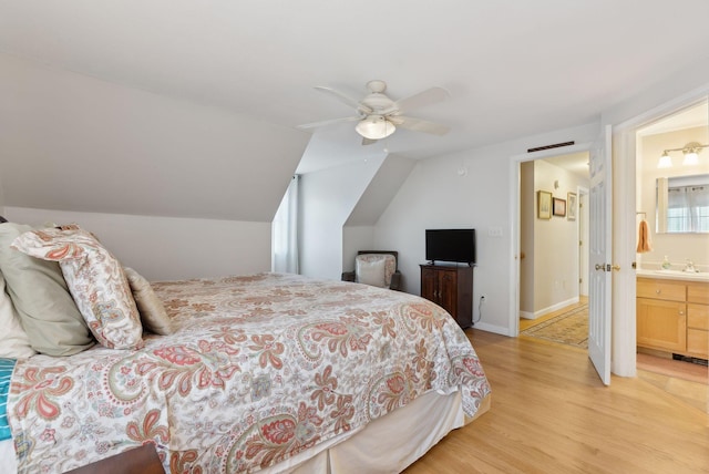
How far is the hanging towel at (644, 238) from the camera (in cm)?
352.1
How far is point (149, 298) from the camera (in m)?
1.376
